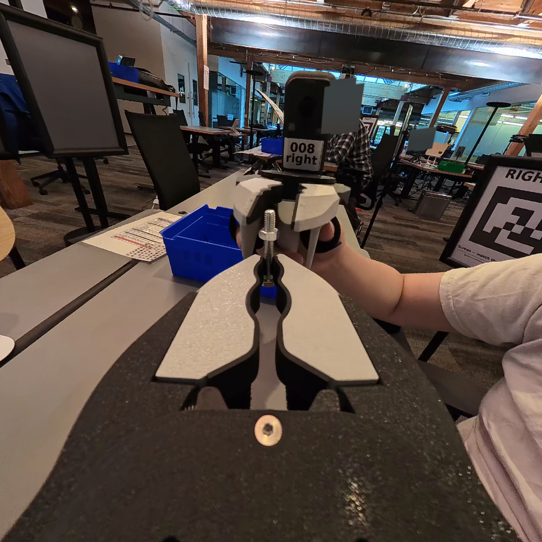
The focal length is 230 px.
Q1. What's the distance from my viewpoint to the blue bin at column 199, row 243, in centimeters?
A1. 42.5

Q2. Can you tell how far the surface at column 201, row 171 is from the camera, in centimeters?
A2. 463.9

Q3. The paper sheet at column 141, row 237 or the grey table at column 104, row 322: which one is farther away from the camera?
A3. paper sheet

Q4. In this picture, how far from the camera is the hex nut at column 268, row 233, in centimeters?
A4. 12.2

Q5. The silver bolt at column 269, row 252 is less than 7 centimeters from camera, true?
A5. No.

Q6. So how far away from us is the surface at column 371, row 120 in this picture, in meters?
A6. 2.368

